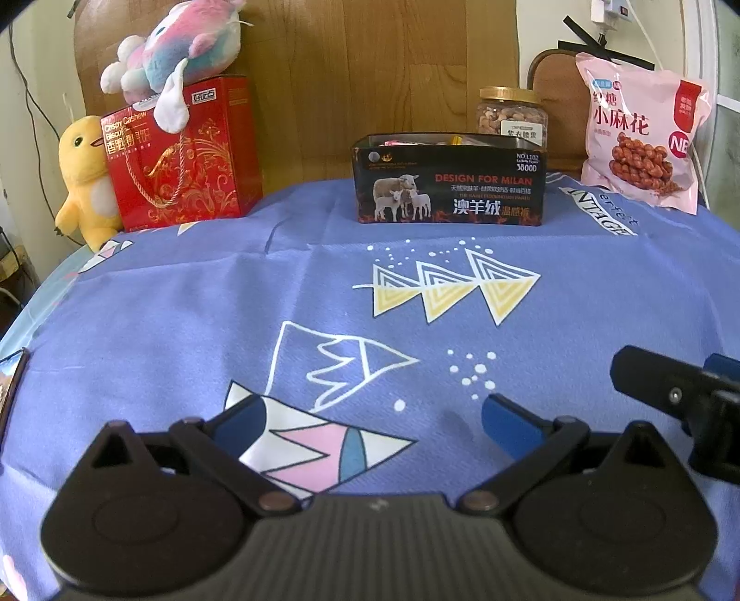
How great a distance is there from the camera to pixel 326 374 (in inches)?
7.59

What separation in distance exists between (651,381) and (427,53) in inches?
19.75

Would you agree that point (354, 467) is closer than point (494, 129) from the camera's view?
Yes

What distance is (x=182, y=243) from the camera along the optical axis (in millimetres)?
348

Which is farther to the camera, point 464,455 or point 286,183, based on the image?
point 286,183

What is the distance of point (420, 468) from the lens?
14.7 cm

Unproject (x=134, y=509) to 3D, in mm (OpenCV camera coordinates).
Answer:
(-48, 38, 46)

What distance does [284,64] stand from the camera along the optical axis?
1.271 ft

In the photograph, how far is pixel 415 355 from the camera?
0.657ft

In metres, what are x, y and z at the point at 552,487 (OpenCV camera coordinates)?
(0.036, 0.035, 0.058)

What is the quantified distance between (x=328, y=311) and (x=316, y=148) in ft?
1.174

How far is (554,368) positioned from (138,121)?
1.692 feet

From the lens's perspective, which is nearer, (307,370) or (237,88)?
(307,370)

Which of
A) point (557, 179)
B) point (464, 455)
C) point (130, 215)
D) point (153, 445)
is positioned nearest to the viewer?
point (153, 445)

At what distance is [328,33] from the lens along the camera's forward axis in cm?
36.0

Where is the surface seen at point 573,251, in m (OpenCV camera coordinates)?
(0.180, -0.060, 0.278)

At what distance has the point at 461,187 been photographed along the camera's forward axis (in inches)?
12.51

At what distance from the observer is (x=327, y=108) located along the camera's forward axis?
44.0 cm

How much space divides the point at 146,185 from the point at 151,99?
120 millimetres

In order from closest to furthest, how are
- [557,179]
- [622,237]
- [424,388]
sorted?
[424,388] → [622,237] → [557,179]

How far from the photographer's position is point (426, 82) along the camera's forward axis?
41.8cm

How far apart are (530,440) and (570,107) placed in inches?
21.88

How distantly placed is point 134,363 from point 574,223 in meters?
0.444
